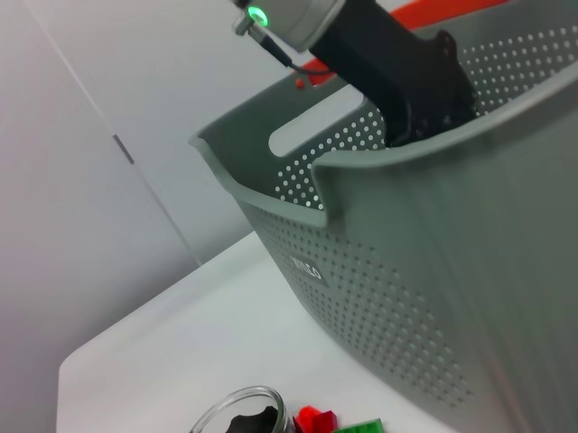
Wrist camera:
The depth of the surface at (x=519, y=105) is 6.7in.
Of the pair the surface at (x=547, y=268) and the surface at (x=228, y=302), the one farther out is the surface at (x=228, y=302).
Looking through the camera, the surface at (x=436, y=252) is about 8.1in away.
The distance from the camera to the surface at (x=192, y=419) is 18.3in.
